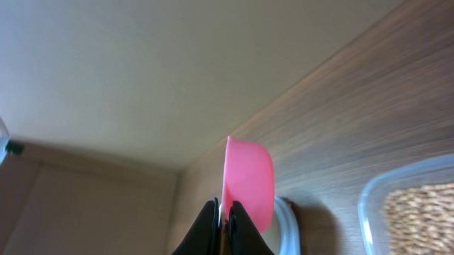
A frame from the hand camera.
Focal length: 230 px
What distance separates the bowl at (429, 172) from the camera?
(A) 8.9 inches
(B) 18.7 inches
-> A
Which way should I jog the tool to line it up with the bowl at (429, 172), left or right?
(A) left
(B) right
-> B
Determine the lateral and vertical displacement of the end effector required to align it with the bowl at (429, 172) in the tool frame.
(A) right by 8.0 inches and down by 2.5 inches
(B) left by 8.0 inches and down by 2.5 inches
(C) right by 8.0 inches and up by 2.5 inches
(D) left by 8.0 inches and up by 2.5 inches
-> A
